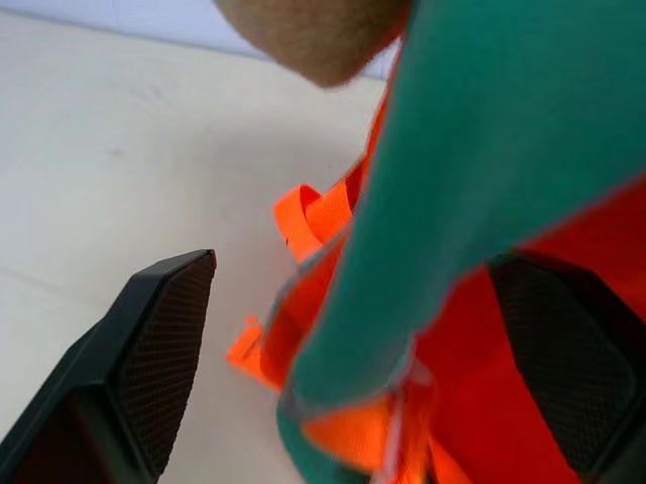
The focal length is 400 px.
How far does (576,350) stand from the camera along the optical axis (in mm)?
69

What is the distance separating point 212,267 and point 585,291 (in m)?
0.082

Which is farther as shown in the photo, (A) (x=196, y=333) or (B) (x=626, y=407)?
(A) (x=196, y=333)

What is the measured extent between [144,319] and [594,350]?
7.5 cm

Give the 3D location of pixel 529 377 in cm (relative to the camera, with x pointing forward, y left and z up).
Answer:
(8.3, -4.5, -2.9)

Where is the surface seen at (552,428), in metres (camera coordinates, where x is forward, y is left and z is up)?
(0.076, -0.045, -0.036)

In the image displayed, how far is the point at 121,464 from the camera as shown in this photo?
0.203ft

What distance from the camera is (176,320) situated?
0.076 metres

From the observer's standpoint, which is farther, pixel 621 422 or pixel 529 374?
pixel 529 374

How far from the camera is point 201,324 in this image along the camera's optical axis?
94 millimetres

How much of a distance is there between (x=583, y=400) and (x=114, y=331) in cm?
7.9

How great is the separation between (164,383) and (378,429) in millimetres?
81

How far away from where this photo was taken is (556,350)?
2.94 inches

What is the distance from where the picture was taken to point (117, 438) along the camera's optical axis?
0.061m

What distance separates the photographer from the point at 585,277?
0.075m

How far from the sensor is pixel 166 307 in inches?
2.81
